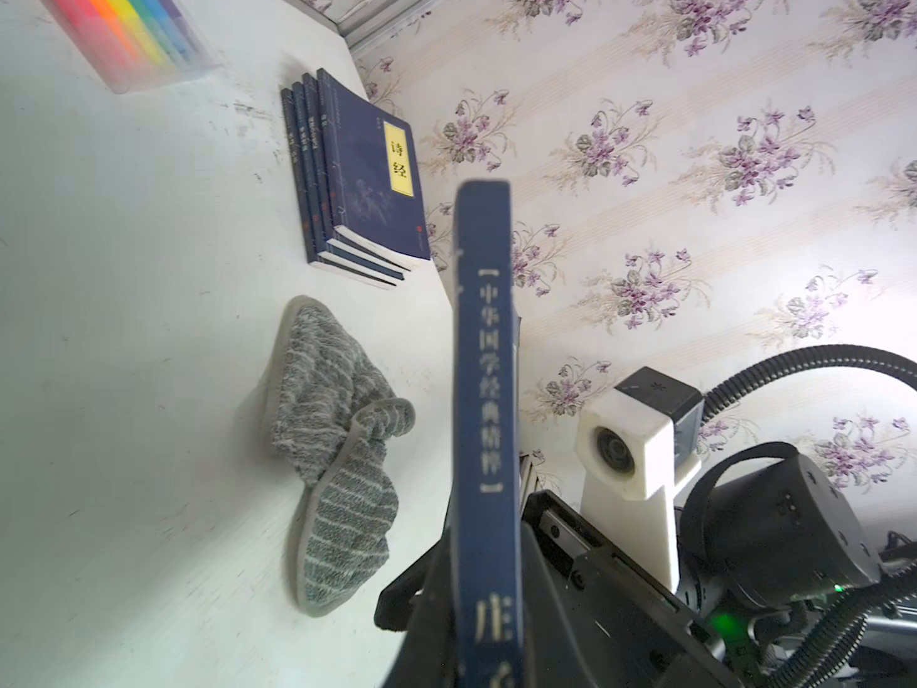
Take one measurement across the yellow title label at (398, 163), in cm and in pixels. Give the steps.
Actual size ≈ 8.6 cm
Edge pixels: (394, 126), (402, 194)
Apparent size = √((402 − 394)² + (194 − 126)²) = 68 px
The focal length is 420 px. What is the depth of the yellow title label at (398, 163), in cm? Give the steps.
Distance = focal length × actual size / apparent size = 420 × 8.6 / 68 = 53.1 cm
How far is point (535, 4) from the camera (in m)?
0.64
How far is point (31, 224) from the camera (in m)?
0.21
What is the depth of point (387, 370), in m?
0.46
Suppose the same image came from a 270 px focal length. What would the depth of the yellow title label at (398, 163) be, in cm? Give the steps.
Distance = focal length × actual size / apparent size = 270 × 8.6 / 68 = 34.1 cm
